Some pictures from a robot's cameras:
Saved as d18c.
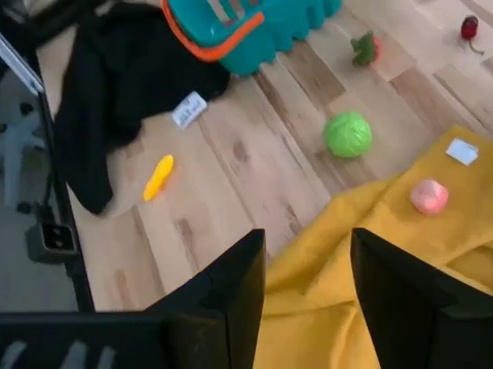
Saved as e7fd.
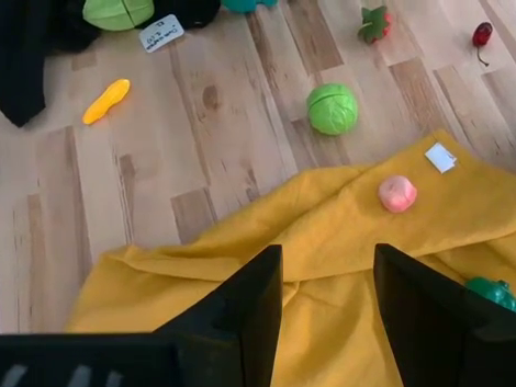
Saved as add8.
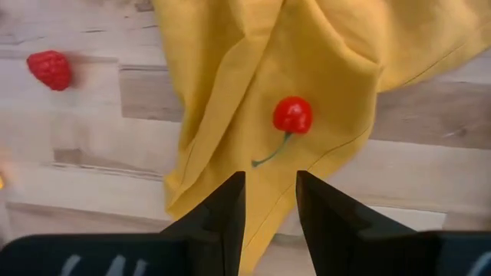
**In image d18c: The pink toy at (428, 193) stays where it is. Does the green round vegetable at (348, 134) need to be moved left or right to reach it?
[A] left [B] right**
[B] right

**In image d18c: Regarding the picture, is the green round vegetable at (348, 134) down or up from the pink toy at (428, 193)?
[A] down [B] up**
[B] up

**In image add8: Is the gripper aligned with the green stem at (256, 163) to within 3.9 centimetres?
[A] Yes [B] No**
[A] Yes

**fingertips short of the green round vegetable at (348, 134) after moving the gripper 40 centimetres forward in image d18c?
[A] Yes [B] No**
[B] No

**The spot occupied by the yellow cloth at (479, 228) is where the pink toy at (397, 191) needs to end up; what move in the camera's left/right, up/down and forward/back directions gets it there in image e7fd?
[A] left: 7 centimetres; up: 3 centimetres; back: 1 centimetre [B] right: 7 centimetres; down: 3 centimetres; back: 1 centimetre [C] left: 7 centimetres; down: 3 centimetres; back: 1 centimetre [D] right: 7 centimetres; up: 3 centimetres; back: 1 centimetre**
[B] right: 7 centimetres; down: 3 centimetres; back: 1 centimetre

